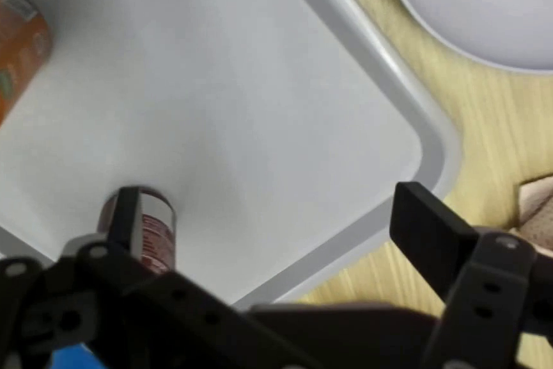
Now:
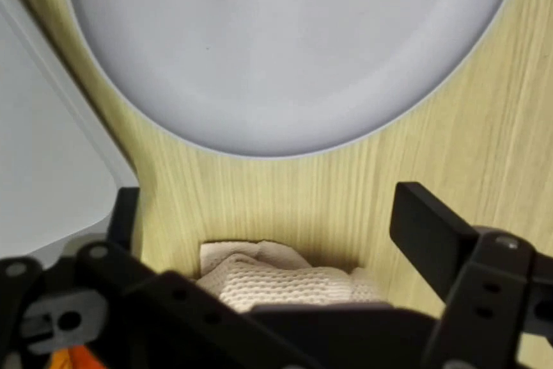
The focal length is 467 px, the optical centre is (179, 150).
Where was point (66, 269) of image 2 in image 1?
on the gripper
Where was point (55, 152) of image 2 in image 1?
[354, 123]
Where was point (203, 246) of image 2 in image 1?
[523, 188]
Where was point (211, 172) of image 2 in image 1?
[528, 101]
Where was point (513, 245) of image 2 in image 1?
on the gripper
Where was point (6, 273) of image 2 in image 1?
on the gripper
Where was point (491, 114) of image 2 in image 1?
out of view
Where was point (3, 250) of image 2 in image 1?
[301, 241]
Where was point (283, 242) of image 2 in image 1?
out of view
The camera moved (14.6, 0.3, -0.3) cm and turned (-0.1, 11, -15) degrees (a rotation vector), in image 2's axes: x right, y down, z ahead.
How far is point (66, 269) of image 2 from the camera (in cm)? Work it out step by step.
In image 1: it moves with the camera, so can't triangulate
Depth by eye ≈ 11.1 cm
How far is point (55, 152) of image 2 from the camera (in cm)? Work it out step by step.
In image 1: (354, 123)
Lens distortion: small
Without the rotation = (354, 123) rotated by (0.1, -11, 15) degrees = (259, 156)
Shift in x = 259 - 55 = 204 px
Pixels from centre = 259 - 179 = 80 px
Depth = (focal length * move right - pixels from centre * move ahead) / shift = (467 * 14.6 - 80 * (-0.3)) / 204 = (6818.2 - (-24)) / 204 = 6842.2 / 204 = 33.5 cm
